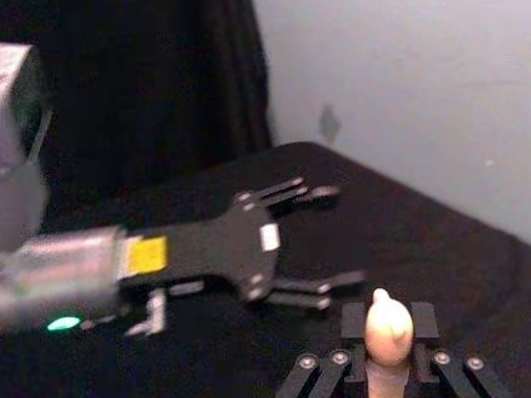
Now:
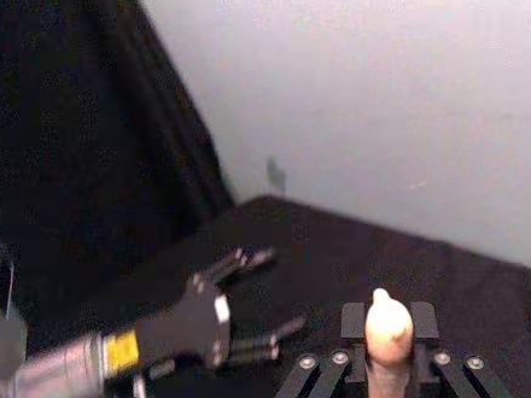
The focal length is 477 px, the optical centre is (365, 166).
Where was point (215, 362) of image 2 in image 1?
[252, 295]
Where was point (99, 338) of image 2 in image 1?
[124, 235]
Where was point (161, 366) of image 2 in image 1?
[187, 284]
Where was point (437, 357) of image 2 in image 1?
on the gripper
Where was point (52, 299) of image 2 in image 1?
[70, 197]
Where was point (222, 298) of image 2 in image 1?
[272, 225]
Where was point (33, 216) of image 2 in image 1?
[70, 107]
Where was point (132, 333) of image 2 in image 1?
[161, 239]
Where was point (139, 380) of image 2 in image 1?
[158, 294]
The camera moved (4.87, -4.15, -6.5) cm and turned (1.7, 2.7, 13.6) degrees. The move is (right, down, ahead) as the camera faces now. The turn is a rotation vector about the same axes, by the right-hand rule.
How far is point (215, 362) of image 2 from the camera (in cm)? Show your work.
Same point in image 1: (252, 295)
Lens distortion: small
With the camera's turn undone = (252, 295) rotated by (-1.7, -2.7, -13.6) degrees = (263, 338)
Parallax in x = 263 - 215 = 48 px
Pixels from centre = 263 - 365 = -102 px
Depth = (focal length · move right - pixels from centre · move ahead) / parallax = (477 · 4.87 - (-102) · (-6.5)) / 48 = (2322.99 - 663) / 48 = 1659.99 / 48 = 34.6 cm
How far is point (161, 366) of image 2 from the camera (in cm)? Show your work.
Same point in image 1: (187, 284)
Lens distortion: small
With the camera's turn undone = (187, 284) rotated by (-1.7, -2.7, -13.6) degrees = (195, 344)
Parallax in x = 195 - 161 = 34 px
Pixels from centre = 195 - 365 = -170 px
Depth = (focal length · move right - pixels from centre · move ahead) / parallax = (477 · 4.87 - (-170) · (-6.5)) / 34 = (2322.99 - 1105) / 34 = 1217.99 / 34 = 35.8 cm
